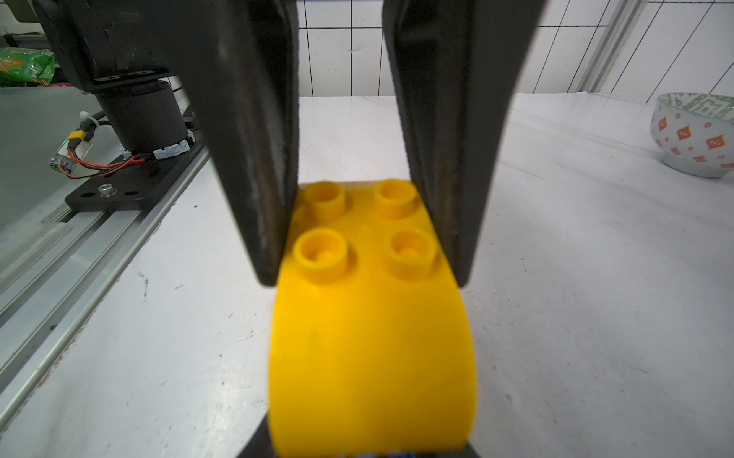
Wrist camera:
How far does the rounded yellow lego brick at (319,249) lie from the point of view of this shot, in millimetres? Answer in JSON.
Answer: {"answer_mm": 60}
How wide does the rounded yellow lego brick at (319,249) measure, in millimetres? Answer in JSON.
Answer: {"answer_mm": 11}
